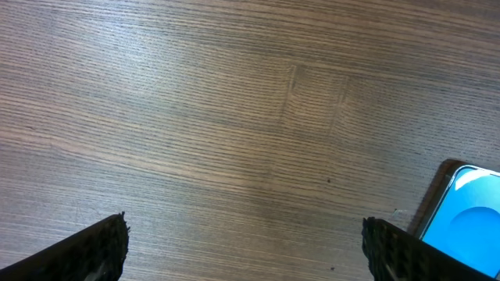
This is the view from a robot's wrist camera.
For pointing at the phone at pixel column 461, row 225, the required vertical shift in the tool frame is down.
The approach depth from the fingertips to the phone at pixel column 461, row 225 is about 0.072 metres.
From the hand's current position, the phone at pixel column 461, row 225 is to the right.
